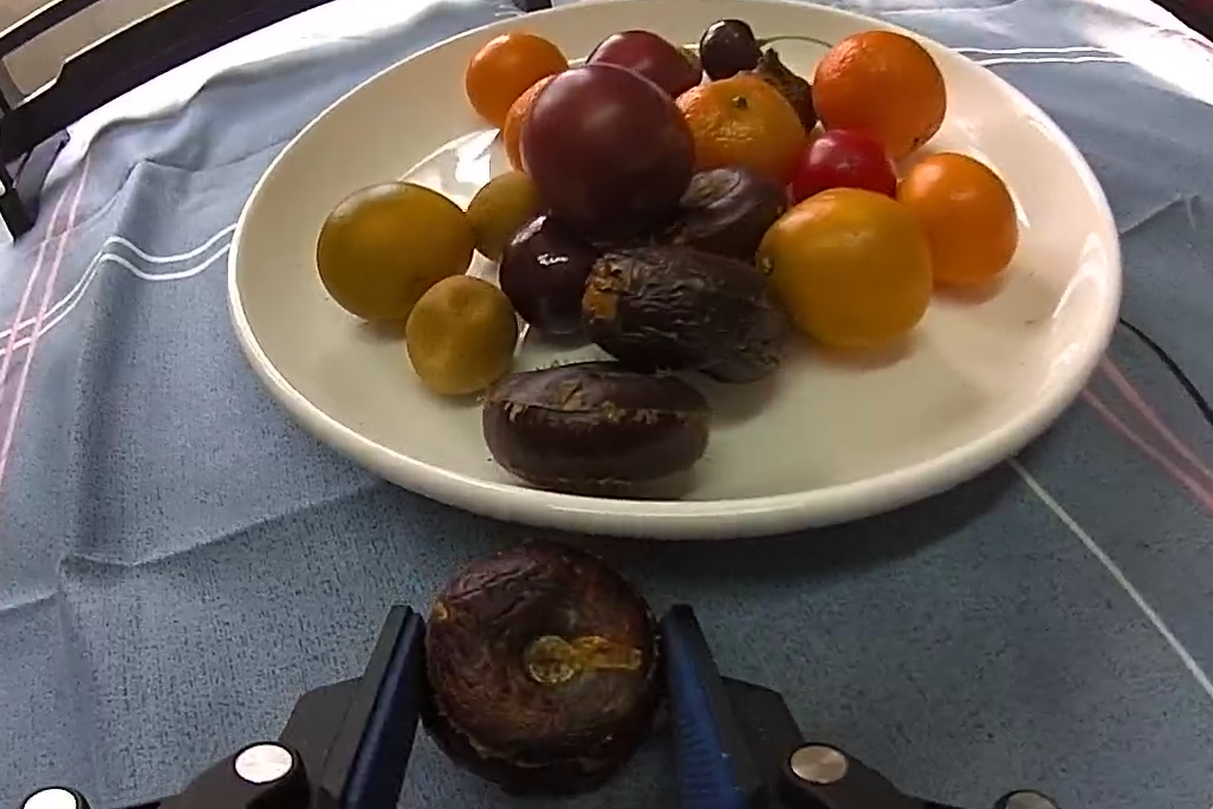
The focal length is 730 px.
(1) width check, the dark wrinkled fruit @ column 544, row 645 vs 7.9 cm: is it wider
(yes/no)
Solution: no
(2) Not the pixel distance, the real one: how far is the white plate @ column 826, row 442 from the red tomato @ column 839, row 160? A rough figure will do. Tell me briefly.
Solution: approx 8 cm
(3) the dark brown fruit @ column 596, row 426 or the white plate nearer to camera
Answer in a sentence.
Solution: The dark brown fruit is closer.
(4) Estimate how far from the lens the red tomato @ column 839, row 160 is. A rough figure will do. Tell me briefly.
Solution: Roughly 17 cm from the viewpoint.
